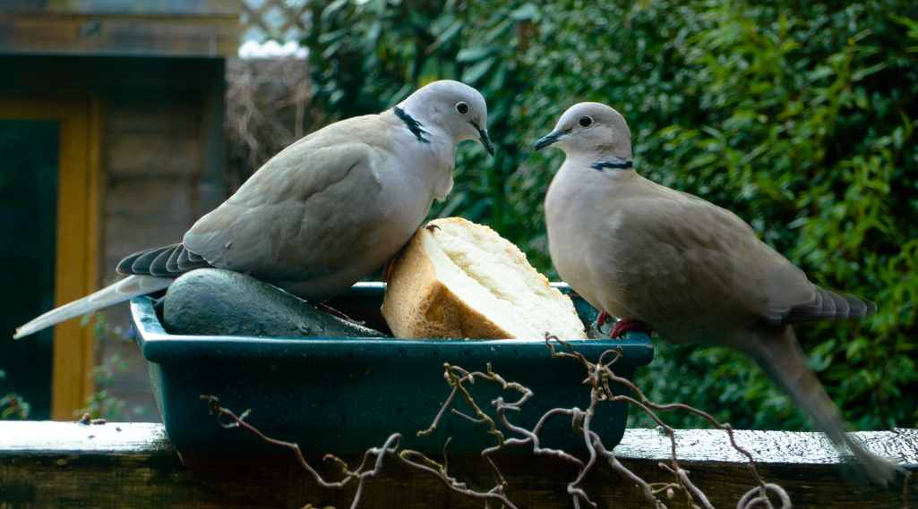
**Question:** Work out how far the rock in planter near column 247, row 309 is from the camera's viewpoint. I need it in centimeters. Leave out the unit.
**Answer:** 64.3

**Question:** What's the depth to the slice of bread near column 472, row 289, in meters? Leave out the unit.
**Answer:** 0.709

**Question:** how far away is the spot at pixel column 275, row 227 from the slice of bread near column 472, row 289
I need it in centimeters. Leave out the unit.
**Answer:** 14.3

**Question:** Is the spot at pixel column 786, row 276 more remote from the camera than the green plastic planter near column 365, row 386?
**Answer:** yep

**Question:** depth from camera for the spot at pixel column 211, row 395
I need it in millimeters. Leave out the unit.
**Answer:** 579

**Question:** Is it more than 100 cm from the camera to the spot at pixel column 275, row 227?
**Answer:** nope

